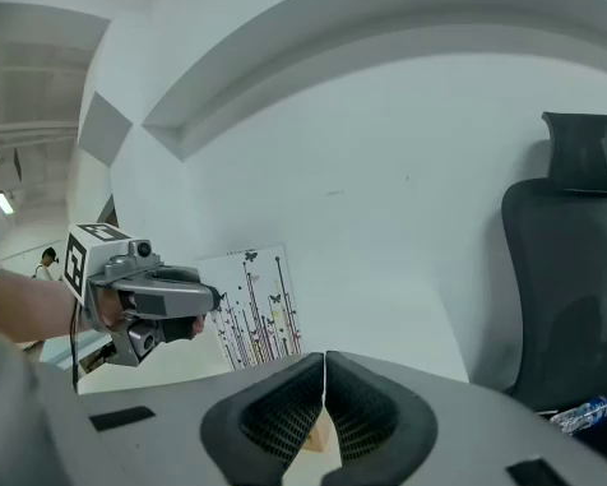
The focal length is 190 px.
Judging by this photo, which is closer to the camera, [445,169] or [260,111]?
[445,169]

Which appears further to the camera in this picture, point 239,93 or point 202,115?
point 202,115

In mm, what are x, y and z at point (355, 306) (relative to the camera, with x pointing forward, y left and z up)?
(490, -138, -173)

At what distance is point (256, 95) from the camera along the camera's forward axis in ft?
1.644

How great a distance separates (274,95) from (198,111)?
0.347 metres

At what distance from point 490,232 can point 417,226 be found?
17.3cm

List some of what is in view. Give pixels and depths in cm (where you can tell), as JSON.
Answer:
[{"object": "card", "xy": [251, 305], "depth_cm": 15.9}, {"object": "black chair", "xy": [592, 278]}, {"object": "wooden block", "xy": [314, 436]}]

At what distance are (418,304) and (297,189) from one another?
430 millimetres

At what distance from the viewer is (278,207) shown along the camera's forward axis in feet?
1.781

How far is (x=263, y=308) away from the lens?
15.7cm

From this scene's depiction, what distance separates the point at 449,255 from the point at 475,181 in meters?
0.177

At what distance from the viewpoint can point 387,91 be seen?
14.04 inches

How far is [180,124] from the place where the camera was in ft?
2.151

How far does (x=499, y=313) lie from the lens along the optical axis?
318 millimetres

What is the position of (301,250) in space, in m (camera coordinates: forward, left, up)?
(0.536, 0.006, -0.021)

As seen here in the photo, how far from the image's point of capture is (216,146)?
1.991 ft

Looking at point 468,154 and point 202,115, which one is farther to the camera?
point 202,115

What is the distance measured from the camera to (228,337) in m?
0.169
